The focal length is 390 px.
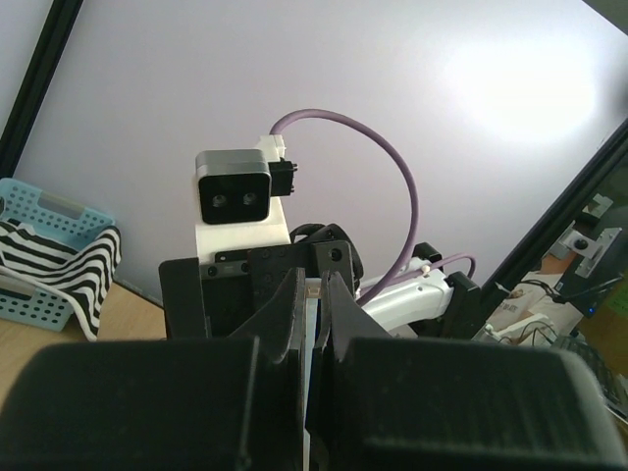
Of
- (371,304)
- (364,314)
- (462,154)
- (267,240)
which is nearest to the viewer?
(364,314)

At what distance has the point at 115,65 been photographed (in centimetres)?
73.0

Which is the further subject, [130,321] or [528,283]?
[528,283]

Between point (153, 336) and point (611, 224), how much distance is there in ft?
3.161

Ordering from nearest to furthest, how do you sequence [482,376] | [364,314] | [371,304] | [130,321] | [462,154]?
[482,376]
[364,314]
[371,304]
[130,321]
[462,154]

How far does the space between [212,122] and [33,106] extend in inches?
13.61

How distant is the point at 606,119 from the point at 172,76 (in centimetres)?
85.7

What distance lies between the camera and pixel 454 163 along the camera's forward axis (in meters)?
0.779

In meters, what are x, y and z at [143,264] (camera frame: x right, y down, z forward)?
(-0.379, 0.062, 0.848)

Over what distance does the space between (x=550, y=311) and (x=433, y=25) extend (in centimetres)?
69.8

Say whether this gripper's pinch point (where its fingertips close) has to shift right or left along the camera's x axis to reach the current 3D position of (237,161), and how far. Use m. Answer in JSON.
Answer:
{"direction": "left", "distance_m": 0.039}

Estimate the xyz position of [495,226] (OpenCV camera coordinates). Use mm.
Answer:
(385, -22, 817)

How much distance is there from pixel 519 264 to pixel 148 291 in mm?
818

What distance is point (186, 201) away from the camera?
2.643 ft

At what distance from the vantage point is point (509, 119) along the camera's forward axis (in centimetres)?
75.4

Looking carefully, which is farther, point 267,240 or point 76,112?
point 76,112

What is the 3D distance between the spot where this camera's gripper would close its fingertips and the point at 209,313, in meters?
0.100

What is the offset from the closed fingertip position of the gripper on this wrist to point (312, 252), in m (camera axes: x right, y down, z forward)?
(0.005, -0.008, 0.081)

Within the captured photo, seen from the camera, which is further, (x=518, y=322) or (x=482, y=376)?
(x=518, y=322)

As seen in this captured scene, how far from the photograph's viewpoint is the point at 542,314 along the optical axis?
912mm

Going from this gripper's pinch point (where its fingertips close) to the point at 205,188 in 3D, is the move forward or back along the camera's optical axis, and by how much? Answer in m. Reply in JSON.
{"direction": "forward", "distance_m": 0.071}

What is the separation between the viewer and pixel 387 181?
79.2cm

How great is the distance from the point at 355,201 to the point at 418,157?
15.4 centimetres

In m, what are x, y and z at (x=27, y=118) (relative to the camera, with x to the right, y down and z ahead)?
(-0.561, -0.231, 0.744)

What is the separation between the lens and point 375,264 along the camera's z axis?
0.844m

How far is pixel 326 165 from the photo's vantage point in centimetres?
78.3

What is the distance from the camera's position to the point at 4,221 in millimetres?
737
